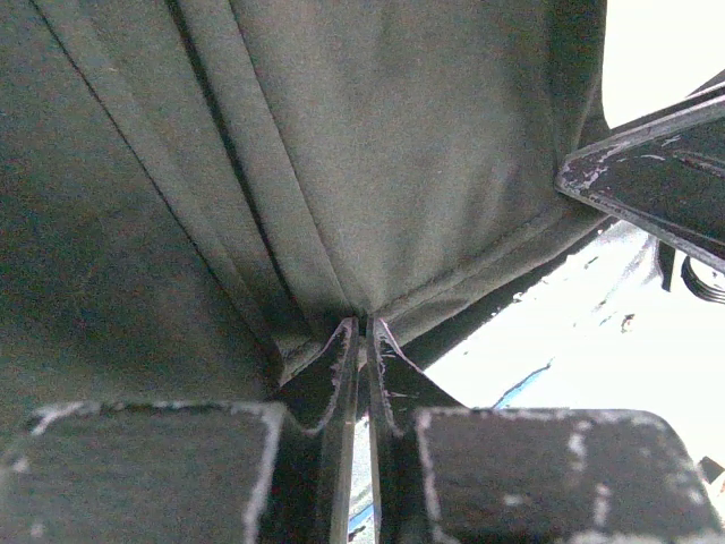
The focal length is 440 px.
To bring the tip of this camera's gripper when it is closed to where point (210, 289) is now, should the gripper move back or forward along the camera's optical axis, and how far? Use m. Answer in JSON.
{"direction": "back", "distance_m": 0.035}

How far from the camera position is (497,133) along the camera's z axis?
0.140m

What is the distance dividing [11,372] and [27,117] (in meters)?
0.057

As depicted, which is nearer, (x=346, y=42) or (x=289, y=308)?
(x=346, y=42)

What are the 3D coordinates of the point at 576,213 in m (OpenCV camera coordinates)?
(0.085, -0.024, 0.173)

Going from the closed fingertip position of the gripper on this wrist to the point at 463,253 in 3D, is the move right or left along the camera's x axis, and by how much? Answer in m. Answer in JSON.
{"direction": "right", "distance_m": 0.037}

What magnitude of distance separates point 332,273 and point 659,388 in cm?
30.9

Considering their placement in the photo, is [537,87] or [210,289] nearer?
[210,289]

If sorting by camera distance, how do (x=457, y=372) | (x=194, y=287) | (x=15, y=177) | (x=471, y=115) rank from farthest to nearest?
1. (x=457, y=372)
2. (x=471, y=115)
3. (x=194, y=287)
4. (x=15, y=177)

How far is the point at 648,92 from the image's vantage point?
17.5cm

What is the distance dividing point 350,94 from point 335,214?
0.032 m

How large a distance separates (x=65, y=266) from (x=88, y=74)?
4.1 cm

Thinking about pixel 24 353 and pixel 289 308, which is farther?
pixel 289 308

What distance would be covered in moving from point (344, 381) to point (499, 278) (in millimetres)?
94

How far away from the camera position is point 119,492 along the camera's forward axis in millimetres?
28

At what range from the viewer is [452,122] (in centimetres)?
12.9

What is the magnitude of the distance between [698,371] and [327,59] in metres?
0.387

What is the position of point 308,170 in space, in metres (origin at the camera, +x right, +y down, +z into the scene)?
(-0.015, -0.026, 0.112)

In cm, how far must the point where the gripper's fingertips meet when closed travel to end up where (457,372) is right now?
6.8

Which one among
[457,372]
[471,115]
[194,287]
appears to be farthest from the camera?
[457,372]

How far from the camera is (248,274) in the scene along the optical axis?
0.119 metres

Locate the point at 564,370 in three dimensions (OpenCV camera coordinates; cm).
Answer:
(11.1, 5.4, 23.7)

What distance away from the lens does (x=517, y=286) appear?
18.9cm

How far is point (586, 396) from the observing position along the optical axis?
26.4cm

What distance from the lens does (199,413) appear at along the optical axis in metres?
0.032

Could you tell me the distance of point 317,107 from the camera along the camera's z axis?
10.6cm

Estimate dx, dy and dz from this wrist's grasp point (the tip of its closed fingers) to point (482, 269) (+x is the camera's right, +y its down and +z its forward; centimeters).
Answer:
(4.5, -1.9, 1.2)
